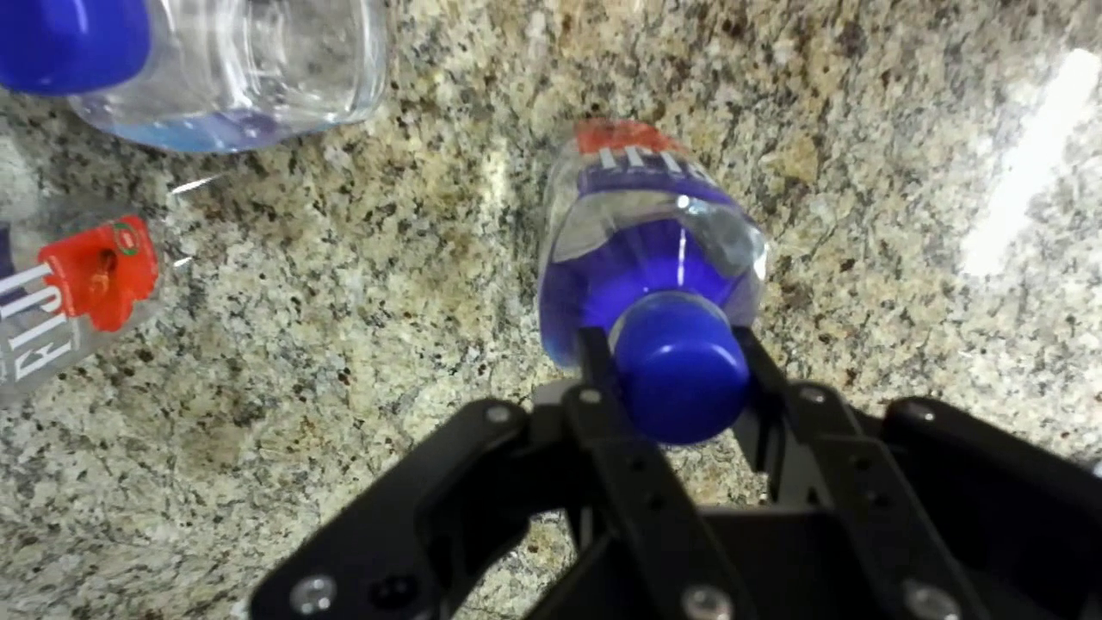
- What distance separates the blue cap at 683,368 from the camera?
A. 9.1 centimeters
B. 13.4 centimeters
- B.
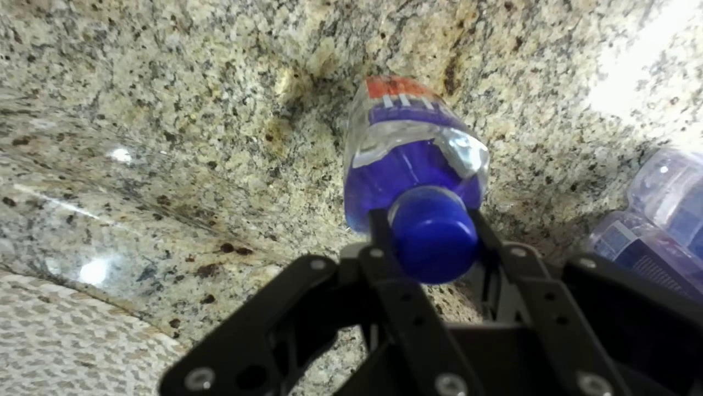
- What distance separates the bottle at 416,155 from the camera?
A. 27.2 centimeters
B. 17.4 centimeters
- B.
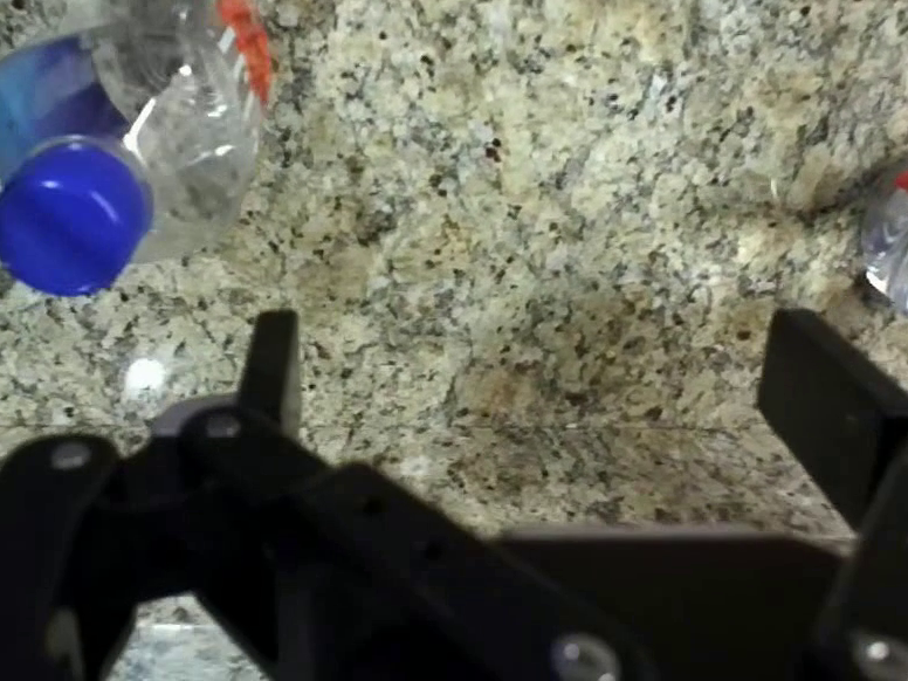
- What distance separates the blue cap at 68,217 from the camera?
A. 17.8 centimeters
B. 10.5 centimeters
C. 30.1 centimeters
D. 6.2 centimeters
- A.
